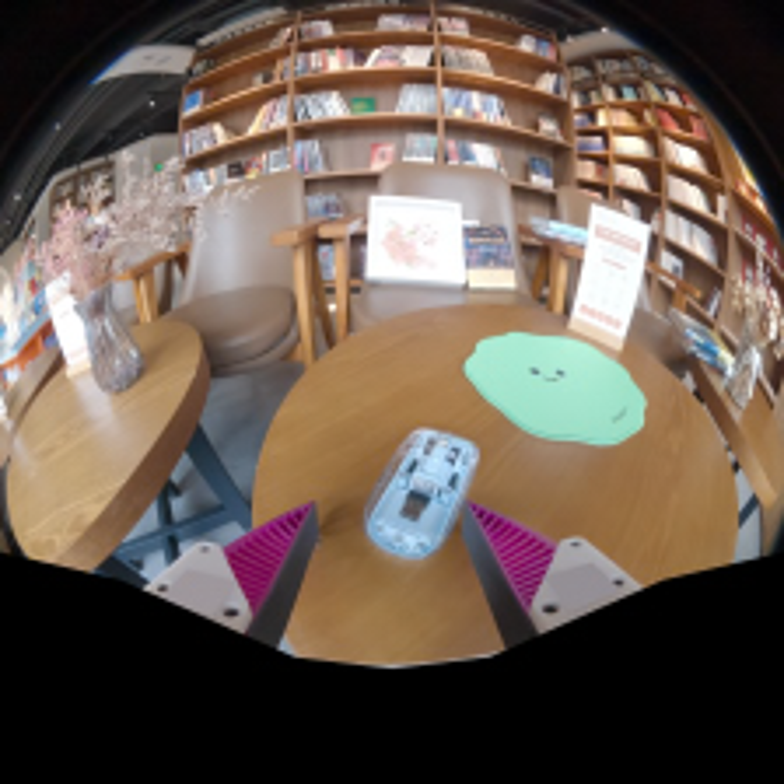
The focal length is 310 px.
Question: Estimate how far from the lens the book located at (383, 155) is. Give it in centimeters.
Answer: 154.9 centimetres

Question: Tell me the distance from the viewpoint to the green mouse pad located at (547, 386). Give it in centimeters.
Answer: 31.9 centimetres

